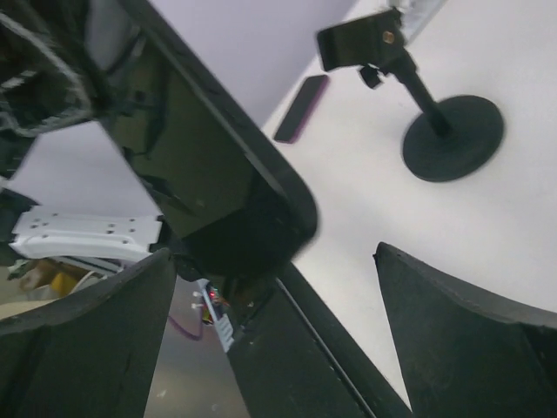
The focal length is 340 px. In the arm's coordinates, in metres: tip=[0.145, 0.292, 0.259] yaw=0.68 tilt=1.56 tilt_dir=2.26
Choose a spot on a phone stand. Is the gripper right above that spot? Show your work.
Phone stand: at (453, 138)
Going straight down, the gripper lands at: (466, 364)
Offset right in the image ≈ 0.070 m, ignoring height (the point only appears left of the landing spot because of the viewpoint)
Offset up in the image ≈ 0.223 m
Image right, in the arm's axes = (cos(yaw), sin(yaw)) = (cos(0.68), sin(0.68)) = (0.778, 0.629)
Image up, in the arm's axes = (-sin(yaw), cos(yaw)) = (-0.629, 0.778)
Move = offset right × image right + offset up × image up = 0.070 × (0.778, 0.629) + 0.223 × (-0.629, 0.778) = (-0.086, 0.218) m
New position = tip + move = (0.145, 0.292) + (-0.086, 0.218) = (0.059, 0.510) m
Distance to move = √((-0.086)² + 0.218²) = 0.234 m
Lined up (within 0.02 m)? 0.234 ≥ 0.02, so no
